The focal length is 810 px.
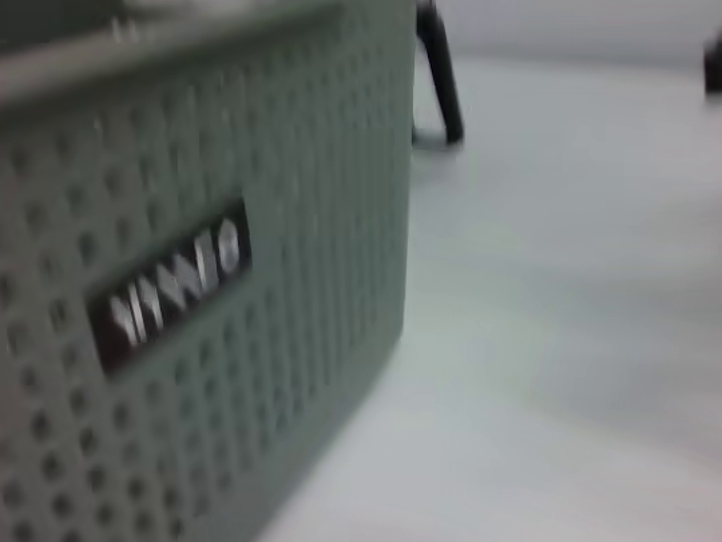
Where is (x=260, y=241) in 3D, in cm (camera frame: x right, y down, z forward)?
(-2.8, -0.8, 22.6)

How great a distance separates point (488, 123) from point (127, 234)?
521 mm

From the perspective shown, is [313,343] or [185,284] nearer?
[185,284]

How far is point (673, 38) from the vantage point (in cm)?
82.2

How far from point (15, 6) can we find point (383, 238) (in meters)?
0.237

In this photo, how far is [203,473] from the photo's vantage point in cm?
22.1

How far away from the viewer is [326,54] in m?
0.241

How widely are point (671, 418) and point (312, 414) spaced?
14.2cm

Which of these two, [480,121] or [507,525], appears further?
[480,121]

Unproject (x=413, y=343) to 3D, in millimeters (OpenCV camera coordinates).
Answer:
(24, 33, 369)

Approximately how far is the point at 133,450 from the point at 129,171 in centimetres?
6.7

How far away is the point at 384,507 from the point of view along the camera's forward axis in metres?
0.277

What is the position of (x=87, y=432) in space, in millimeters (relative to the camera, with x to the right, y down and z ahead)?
(-61, 36, 181)

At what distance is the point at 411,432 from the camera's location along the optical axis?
0.312 meters

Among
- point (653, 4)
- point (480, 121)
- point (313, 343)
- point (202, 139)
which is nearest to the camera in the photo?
point (202, 139)

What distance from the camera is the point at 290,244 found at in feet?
0.793

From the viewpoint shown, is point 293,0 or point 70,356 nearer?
point 70,356

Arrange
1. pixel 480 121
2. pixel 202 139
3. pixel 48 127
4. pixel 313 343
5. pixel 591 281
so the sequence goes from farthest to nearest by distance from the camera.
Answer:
pixel 480 121, pixel 591 281, pixel 313 343, pixel 202 139, pixel 48 127

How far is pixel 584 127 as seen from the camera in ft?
2.119

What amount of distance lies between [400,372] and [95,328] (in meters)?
0.190

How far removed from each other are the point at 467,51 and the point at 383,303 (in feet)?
2.105

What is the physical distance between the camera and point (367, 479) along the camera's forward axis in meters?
0.289

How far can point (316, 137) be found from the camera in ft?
0.804
